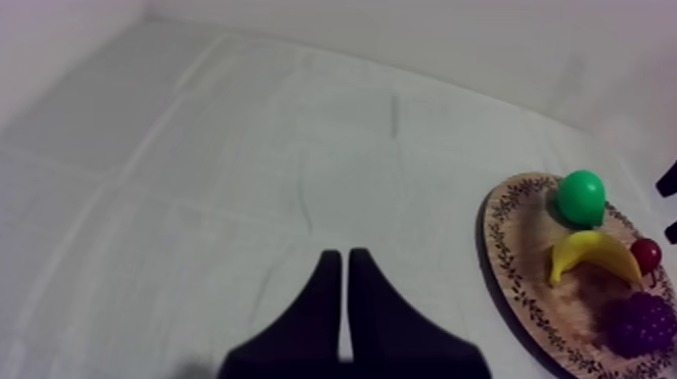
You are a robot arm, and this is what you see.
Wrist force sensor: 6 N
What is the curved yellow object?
A banana.
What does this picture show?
A dark gripper is over a pale surface, with a round wooden board on the right holding a banana, a green fruit-like item, a small red fruit and a dark purple bunch.
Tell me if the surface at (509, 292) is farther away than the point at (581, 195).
no
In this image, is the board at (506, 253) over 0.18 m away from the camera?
yes
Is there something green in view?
Yes, there is.
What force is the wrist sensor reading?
6 N.
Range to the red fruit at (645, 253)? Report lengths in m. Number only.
0.379
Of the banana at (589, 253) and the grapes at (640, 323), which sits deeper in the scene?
banana
